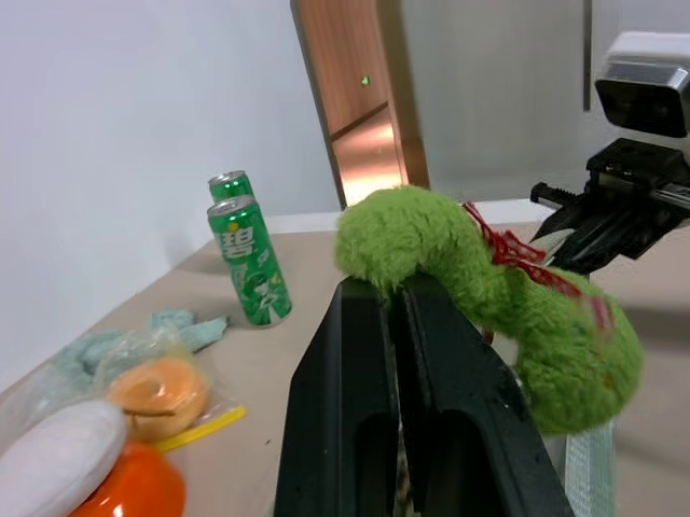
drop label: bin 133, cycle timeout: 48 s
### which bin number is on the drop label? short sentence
The drop label says bin 133.

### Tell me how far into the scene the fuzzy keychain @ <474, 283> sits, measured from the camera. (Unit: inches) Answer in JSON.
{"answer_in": 4.1}

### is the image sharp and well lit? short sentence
It's evenly lit and mostly clear, though a bit soft in places.

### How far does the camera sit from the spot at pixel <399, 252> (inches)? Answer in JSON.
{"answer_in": 3.5}

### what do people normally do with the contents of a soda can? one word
Drink

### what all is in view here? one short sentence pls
A fuzzy green plush item with a red ribbon, black gripper fingers, another robot gripper, two green cans, a bluish cloth, a zip bag with a bun-like item, and white and orange rounded objects.

